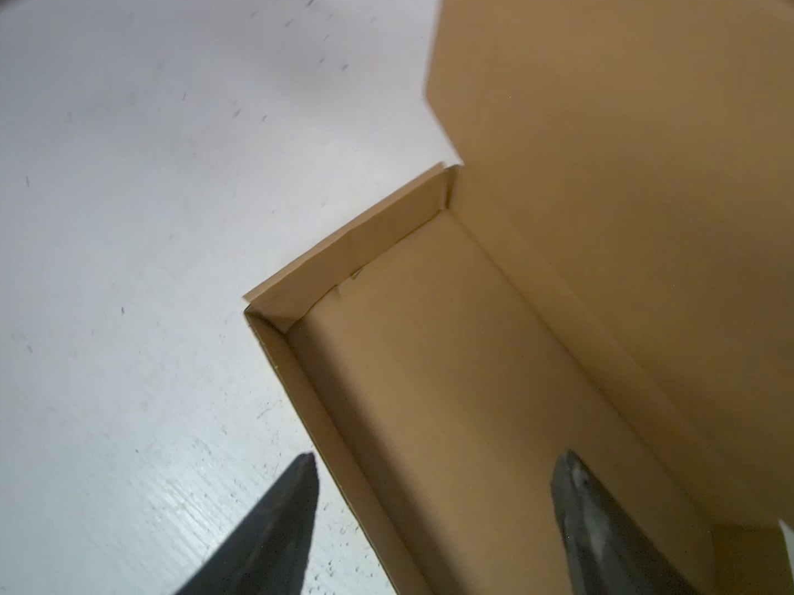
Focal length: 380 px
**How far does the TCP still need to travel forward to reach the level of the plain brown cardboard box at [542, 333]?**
0.164 m.

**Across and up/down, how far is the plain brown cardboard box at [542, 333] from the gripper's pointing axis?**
Right: 0.080 m, down: 0.086 m.

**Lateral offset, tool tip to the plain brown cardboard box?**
Right: 0.080 m.

